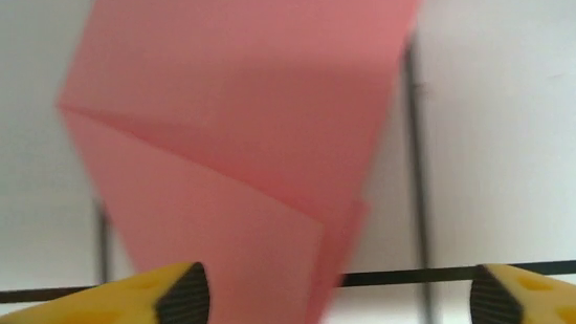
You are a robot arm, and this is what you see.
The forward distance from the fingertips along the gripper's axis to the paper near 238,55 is 5.9 centimetres.
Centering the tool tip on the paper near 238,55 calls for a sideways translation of 3.2 centimetres left.
